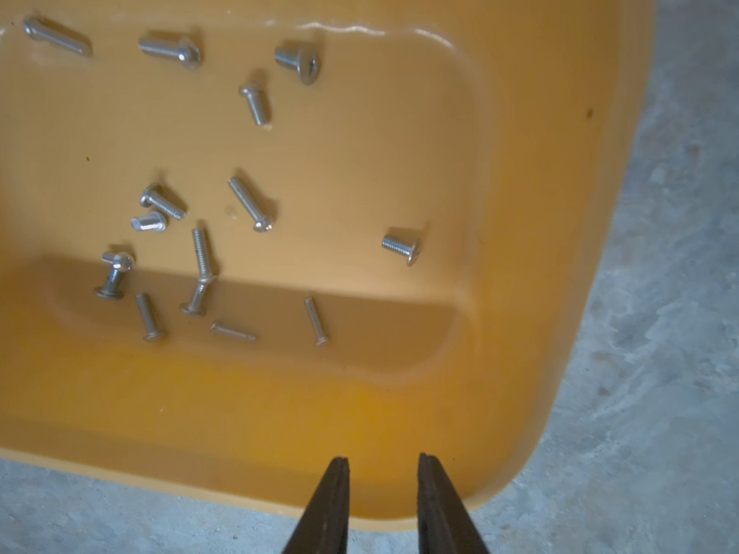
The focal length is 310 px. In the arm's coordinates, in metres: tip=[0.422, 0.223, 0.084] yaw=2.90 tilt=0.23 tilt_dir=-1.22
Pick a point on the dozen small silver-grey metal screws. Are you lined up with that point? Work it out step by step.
Dozen small silver-grey metal screws: at (250, 203)
Spot straight below the gripper: (402, 368)
Error right in the image ≈ -0.067 m
Error up in the image ≈ 0.073 m
Image right, in the arm's axes = (cos(yaw), sin(yaw)) = (cos(2.90), sin(2.90)) = (-0.971, 0.239)
Image up, in the arm's axes = (-sin(yaw), cos(yaw)) = (-0.239, -0.971)
Move = error right × image right + error up × image up = -0.067 × (-0.971, 0.239) + 0.073 × (-0.239, -0.971) = (0.048, -0.087) m
New position = tip + move = (0.422, 0.223) + (0.048, -0.087) = (0.470, 0.136) m
Distance to move = √(0.048² + (-0.087)²) = 0.099 m
Lined up (within 0.02 m)? 0.099 ≥ 0.02, so no
